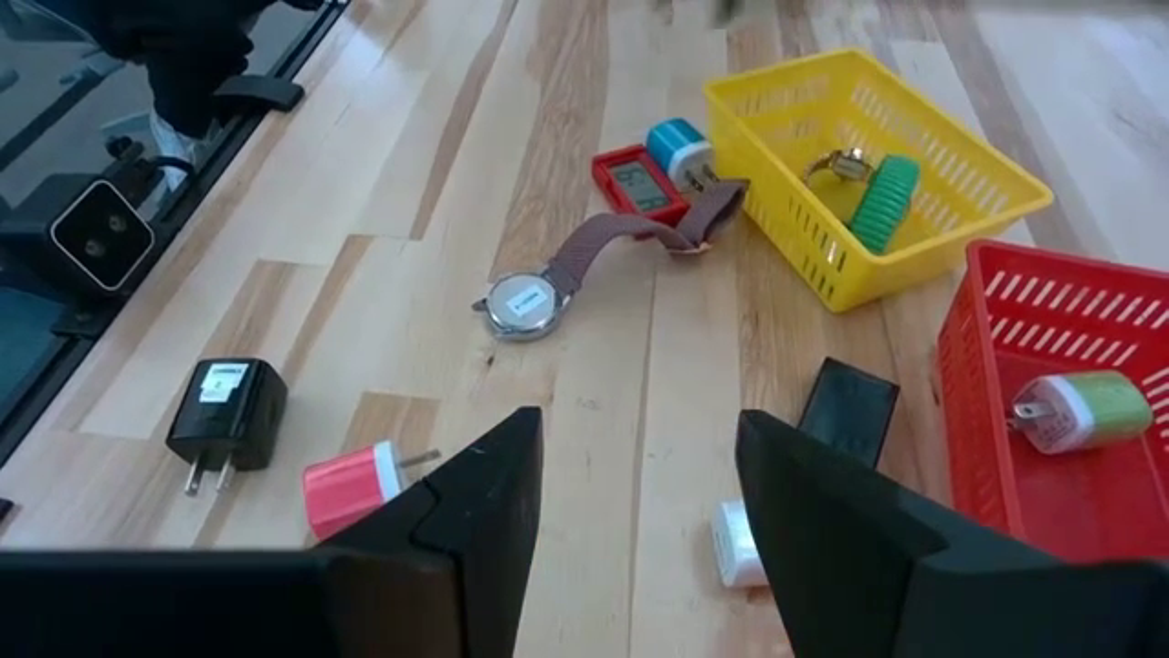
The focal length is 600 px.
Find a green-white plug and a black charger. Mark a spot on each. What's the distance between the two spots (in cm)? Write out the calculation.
Green-white plug: pixel (1078, 406), depth ≈ 24.1 cm
Black charger: pixel (225, 412), depth ≈ 23.7 cm
Offset in the image plane ≈ 34.7 cm
Depth offset = 24.1 − 23.7 = 0.4 cm
Distance = √(offset in the image plane² + depth offset²) = √(34.7² + 0.4²) = 34.7 cm
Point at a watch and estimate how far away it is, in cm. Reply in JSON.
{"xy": [521, 304], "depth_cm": 29.8}
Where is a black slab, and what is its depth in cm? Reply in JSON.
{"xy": [850, 412], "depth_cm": 25.8}
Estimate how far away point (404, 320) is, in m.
0.304
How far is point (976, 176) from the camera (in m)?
0.311
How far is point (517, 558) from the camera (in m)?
0.085
